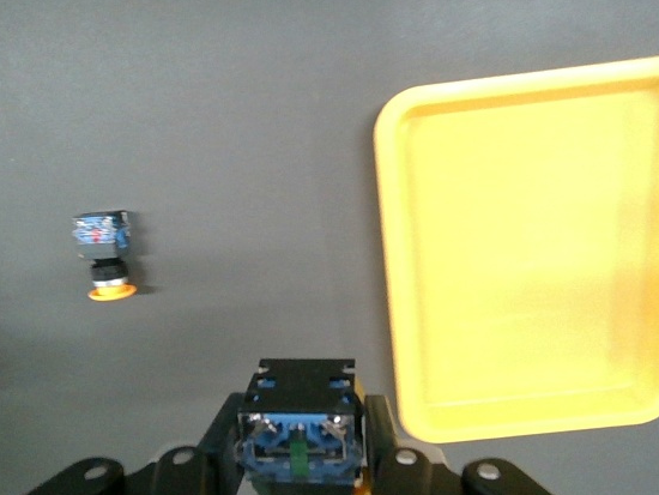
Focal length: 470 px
Which has the larger depth value, the surface at (x=520, y=24) or the surface at (x=373, y=477)?

surface at (x=520, y=24)

what is distance of the surface at (x=326, y=336) to the camera
Give it in centimeters. Leave out the unit.

45.5

If you measured straight from the surface at (x=544, y=50) to the surface at (x=373, y=477) with a ruler, what would you get in centimeters? Leave out the unit.

38.1

depth from camera for the surface at (x=58, y=408)
Give it in centimeters. Leave out the unit.

48.5

I want to know how far the surface at (x=84, y=52) is from the camera. Give it in centimeters. Leave out the unit.

39.0

